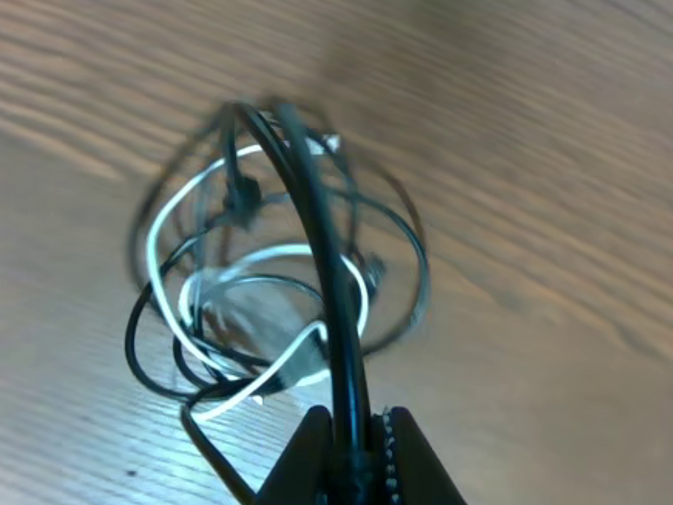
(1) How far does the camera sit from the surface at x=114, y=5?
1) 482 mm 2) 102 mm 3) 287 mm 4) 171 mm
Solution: 3
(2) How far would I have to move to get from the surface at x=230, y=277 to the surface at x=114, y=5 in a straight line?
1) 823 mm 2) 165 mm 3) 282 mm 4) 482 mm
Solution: 2
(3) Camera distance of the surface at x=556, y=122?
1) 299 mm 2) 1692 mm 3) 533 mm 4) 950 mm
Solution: 1
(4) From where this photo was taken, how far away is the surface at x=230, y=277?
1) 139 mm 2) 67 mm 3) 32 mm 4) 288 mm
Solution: 4
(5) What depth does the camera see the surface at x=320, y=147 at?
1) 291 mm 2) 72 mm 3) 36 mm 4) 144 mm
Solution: 1
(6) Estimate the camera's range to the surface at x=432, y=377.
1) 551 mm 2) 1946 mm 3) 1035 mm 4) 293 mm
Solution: 4
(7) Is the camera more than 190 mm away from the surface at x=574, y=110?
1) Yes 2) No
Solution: 1
